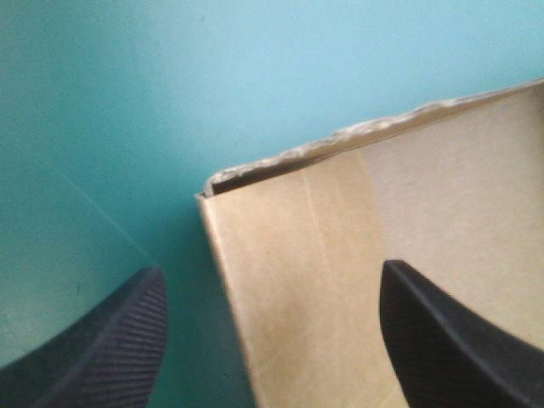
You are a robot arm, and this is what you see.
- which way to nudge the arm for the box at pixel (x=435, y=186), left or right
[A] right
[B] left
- A
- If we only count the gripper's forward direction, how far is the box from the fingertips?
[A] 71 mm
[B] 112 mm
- B
